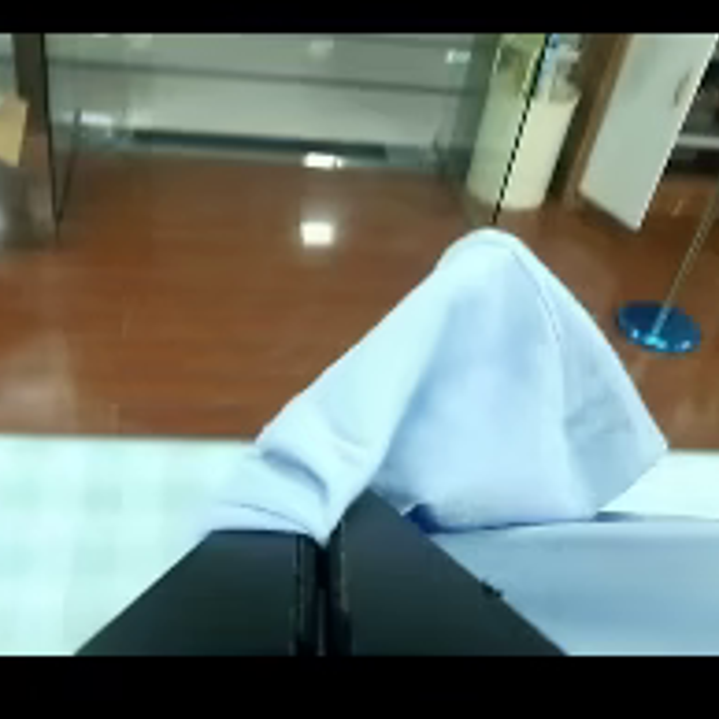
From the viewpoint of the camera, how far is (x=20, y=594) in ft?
2.49

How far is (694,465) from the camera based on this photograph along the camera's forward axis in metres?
1.03

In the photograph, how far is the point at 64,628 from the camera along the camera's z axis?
739 mm

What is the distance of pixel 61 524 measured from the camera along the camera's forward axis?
82.5cm

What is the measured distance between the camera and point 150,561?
806 mm

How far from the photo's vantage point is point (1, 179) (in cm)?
225.7

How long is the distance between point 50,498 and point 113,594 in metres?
0.13

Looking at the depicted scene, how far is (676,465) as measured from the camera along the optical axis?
3.359 ft

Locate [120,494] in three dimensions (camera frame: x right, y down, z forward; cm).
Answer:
(-23.4, 13.3, 86.5)

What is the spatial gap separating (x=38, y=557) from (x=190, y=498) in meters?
0.15

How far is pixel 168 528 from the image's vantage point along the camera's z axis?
84.0 centimetres

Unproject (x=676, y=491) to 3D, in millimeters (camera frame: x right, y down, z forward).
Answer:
(348, 145, 990)

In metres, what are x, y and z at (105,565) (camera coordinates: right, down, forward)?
(-0.228, 0.186, 0.795)

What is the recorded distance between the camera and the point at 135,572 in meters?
0.79
